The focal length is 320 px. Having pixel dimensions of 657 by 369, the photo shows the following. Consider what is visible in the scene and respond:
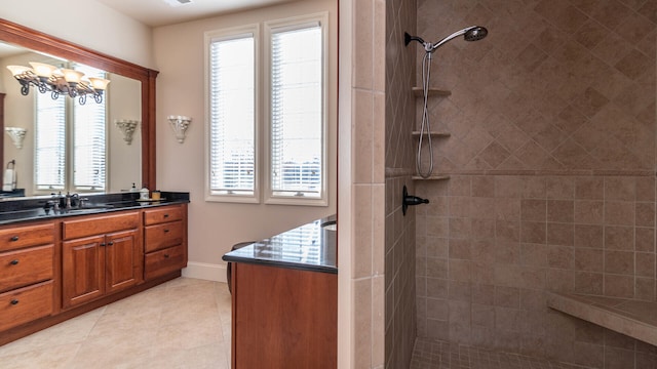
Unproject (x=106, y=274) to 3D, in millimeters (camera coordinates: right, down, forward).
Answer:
(-1971, 797, 2854)

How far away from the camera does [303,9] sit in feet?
10.6

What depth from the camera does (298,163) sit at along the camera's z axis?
3293 millimetres

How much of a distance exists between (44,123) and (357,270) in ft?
11.0

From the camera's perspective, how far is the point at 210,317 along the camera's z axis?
106 inches

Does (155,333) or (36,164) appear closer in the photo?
(155,333)

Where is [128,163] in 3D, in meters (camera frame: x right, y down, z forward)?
(-2.26, -0.24, 3.64)

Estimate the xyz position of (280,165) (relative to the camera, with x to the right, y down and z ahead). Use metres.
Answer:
(-0.50, -0.20, 3.36)

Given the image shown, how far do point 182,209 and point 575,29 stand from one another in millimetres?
3857

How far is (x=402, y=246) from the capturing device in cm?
170

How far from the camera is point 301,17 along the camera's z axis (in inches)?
127

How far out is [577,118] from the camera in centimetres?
203

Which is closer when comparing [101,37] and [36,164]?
[36,164]

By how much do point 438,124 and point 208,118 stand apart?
2536mm

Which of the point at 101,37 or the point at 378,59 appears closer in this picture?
the point at 378,59

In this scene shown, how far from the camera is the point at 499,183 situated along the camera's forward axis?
7.19 feet

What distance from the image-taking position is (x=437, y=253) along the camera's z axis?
2322 mm

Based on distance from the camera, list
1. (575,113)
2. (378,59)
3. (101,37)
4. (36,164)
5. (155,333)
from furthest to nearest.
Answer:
(101,37)
(36,164)
(155,333)
(575,113)
(378,59)

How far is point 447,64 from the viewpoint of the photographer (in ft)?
7.41

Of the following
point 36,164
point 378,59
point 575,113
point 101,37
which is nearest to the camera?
point 378,59

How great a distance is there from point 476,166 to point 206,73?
2.99m

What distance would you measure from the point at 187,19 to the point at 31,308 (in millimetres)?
3115

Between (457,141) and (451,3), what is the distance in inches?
37.9
